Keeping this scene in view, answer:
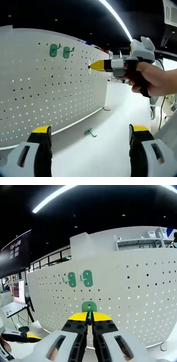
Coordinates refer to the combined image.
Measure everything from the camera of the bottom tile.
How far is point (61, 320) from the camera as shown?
26.7 centimetres

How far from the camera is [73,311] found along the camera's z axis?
0.237 m

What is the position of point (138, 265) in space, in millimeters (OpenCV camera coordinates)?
(118, -20, 159)

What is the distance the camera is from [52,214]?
1.667 meters

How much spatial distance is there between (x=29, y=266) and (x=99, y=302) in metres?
0.560

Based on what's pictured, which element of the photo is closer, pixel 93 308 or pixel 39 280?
pixel 93 308

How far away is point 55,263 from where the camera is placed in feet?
12.977

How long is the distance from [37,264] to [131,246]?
5.345 metres

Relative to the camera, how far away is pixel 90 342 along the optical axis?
225 mm

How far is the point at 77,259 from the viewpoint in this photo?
0.217 m

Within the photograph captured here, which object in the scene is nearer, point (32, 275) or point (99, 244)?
point (32, 275)

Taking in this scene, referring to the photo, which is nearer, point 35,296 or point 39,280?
point 39,280

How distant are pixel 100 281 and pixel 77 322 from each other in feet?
0.440

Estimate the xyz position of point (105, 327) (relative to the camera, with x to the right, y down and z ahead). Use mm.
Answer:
(18, 56, 65)

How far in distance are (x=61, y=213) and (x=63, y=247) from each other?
77.94 inches

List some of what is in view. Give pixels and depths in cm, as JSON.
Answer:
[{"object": "white pegboard", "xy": [143, 292], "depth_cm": 15.5}, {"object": "green hook", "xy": [89, 307], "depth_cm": 11.9}]

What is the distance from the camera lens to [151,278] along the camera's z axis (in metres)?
0.146

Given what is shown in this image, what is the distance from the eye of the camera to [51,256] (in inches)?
157.46
